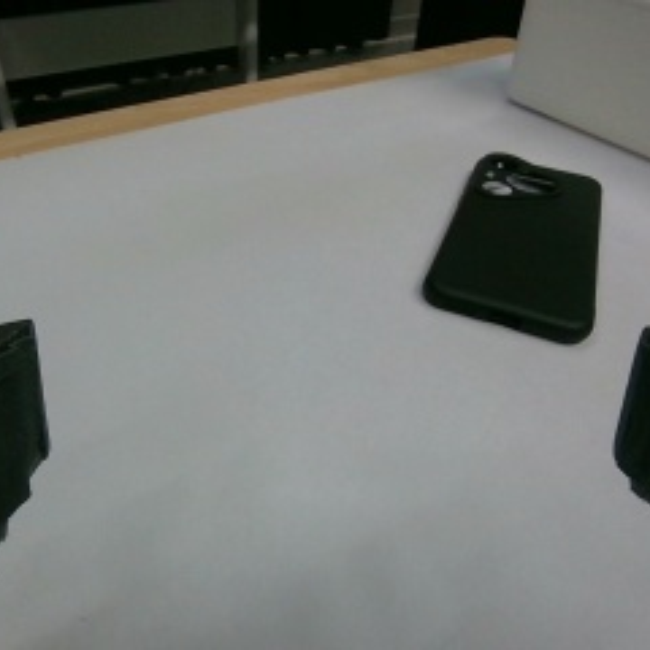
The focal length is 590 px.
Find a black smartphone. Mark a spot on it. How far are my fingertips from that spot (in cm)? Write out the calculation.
Where the fingertips would meet: at (326, 364), depth ≈ 11.4 cm
Black smartphone: at (513, 272), depth ≈ 28.8 cm
Forward = object depth − fingertip depth = 28.8 − 11.4 = 17.4 cm
Right of the fingertips ≈ 10.6 cm
Down from the fingertips ≈ -3.4 cm
Straight-line distance = √(forward² + right² + down²) = √(17.4² + 10.6² + (-3.4)²) = 20.7 cm
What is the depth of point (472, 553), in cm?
18.7
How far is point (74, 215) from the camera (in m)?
0.332
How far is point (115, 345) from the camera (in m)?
0.253
